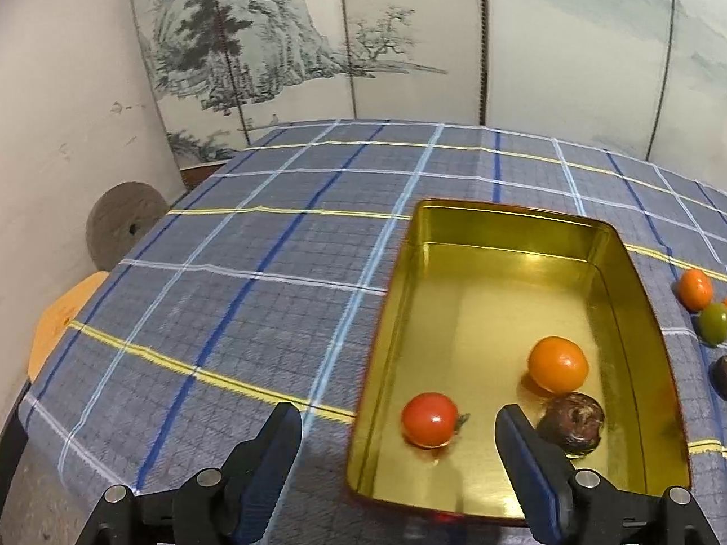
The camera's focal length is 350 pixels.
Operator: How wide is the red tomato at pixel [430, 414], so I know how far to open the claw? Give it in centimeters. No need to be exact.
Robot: 3 cm.
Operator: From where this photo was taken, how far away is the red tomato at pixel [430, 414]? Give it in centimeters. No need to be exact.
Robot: 18 cm.
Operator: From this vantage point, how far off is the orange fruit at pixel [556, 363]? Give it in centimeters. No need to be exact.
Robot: 19 cm.
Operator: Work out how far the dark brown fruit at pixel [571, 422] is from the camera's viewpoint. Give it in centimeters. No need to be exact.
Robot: 17 cm.
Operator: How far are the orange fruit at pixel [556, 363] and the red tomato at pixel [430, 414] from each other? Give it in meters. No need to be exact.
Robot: 0.08 m.
